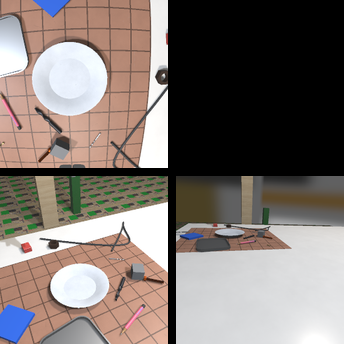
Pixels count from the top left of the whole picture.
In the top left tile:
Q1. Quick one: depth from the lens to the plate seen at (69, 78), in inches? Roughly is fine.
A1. Maybe 15 in.

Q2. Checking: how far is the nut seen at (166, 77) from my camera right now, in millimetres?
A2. That's 390 mm.

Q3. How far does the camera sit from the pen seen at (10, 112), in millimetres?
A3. Looks like 385 mm.

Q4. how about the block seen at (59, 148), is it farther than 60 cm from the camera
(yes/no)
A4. no

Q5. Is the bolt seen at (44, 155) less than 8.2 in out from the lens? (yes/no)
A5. no

